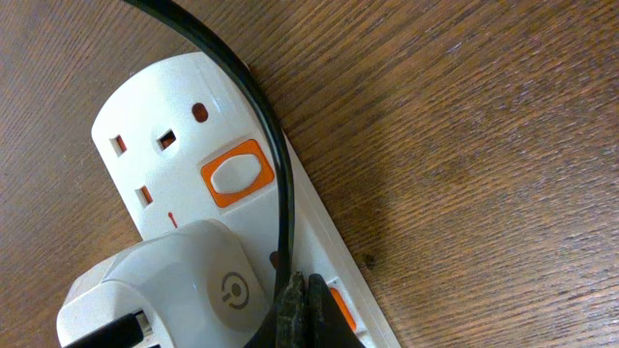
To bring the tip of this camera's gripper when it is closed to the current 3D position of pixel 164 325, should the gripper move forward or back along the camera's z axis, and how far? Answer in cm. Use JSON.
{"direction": "back", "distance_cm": 2.0}

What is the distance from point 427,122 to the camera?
0.106 m

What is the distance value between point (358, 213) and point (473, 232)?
1.53 inches

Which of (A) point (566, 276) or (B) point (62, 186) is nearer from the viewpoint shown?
(A) point (566, 276)

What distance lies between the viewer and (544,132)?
0.302ft

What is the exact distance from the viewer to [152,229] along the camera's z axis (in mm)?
124

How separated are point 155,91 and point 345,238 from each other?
0.089 m

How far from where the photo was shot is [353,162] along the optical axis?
116mm

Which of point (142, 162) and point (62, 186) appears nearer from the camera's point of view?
point (142, 162)

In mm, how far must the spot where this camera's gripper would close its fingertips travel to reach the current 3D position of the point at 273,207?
27

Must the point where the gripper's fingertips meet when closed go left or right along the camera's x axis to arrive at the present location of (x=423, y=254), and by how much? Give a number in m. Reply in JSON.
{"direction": "right", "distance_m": 0.041}

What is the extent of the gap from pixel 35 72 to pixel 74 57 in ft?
0.135

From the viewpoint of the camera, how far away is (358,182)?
11.6 centimetres

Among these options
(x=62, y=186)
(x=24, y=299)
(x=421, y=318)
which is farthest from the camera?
(x=24, y=299)

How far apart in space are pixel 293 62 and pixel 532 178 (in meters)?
0.090

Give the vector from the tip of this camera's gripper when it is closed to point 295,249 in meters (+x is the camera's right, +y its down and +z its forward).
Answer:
(-0.003, -0.010, 0.006)

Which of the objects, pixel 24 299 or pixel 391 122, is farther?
pixel 24 299

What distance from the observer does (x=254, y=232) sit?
0.103m

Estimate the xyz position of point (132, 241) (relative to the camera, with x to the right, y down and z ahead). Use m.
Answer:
(-0.098, 0.038, 0.175)

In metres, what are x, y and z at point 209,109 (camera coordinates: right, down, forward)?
(-0.033, -0.022, 0.107)

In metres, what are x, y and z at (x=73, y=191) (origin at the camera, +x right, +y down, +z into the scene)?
(-0.145, 0.012, 0.193)

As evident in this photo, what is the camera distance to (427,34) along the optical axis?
0.337ft

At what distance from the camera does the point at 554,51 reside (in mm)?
90

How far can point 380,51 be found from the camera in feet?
0.357

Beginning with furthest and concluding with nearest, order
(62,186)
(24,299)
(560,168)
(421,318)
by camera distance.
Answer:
(24,299), (62,186), (421,318), (560,168)
